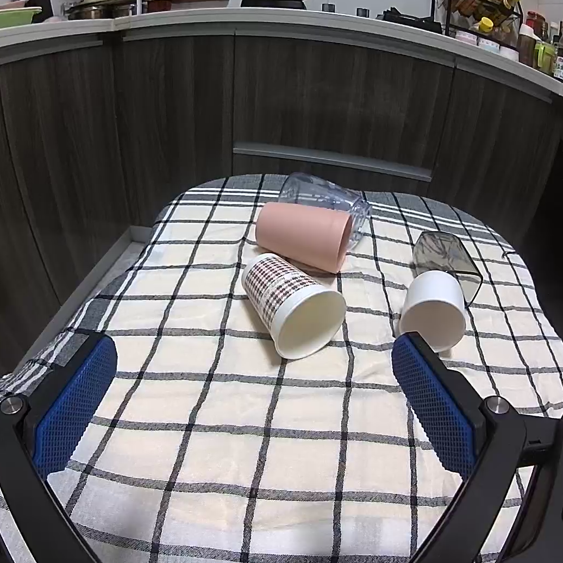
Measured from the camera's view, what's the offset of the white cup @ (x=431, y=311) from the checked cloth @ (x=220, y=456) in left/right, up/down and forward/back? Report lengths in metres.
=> 0.188 to the right, 0.092 up, 0.066 forward
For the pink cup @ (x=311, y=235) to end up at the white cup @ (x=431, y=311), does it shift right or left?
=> right
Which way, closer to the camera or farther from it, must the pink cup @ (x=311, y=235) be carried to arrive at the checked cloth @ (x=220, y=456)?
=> closer
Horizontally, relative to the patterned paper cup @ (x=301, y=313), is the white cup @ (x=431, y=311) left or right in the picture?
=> right
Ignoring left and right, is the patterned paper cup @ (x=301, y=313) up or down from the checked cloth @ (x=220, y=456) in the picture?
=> up
